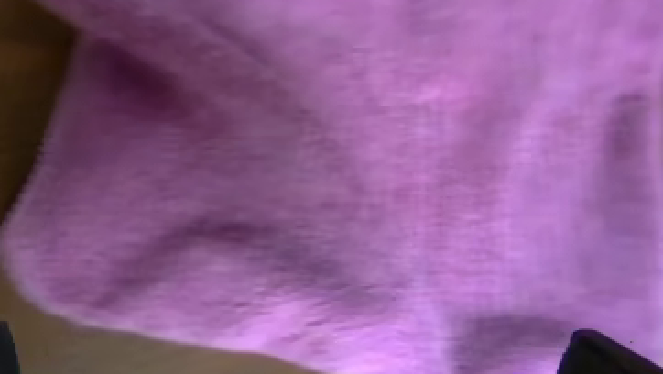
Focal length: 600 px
**Depth order question: does pixel x=566, y=329 come after pixel x=255, y=39 going away from the camera? Write 1 for yes and 0 for no.**
1

**please estimate depth for pixel x=539, y=43
I need it in mm.**
274 millimeters

**Let me know the depth of pixel x=315, y=219. I need it in mm.**
202 millimeters

**am i right that pixel x=378, y=118 is further from camera than pixel x=345, y=314
Write 1 for yes and 0 for no.**
1

**From the camera, how far is pixel x=151, y=241? I need it in mm.**
179 millimeters

**Length of the straight line joining pixel x=315, y=219 and pixel x=566, y=329? I need it in mm.**
125 millimeters

